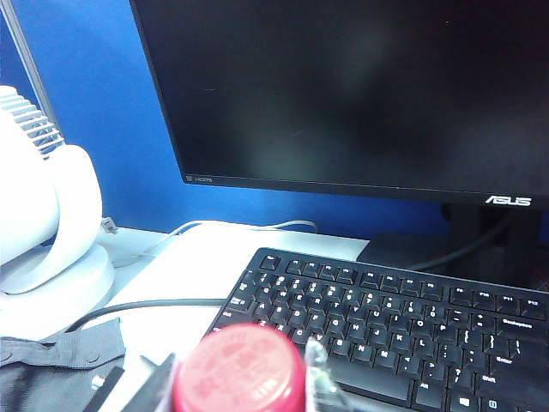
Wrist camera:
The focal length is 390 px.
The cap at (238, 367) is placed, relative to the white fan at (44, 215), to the right in this shot.
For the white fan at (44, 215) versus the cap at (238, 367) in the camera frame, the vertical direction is up.
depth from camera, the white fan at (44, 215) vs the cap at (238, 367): farther
